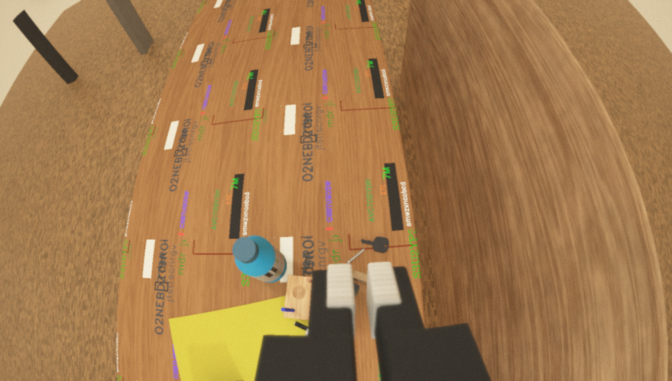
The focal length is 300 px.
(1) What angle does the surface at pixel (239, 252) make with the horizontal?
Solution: About 0 degrees
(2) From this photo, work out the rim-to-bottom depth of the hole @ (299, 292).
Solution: About 6 mm
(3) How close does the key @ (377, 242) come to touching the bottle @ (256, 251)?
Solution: About 117 mm
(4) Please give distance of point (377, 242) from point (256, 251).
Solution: About 188 mm
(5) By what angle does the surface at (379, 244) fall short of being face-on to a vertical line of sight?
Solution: About 0 degrees
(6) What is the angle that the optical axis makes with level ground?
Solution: About 66 degrees
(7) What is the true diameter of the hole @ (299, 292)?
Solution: About 20 mm
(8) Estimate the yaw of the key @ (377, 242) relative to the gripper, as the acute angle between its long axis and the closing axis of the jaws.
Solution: About 16 degrees
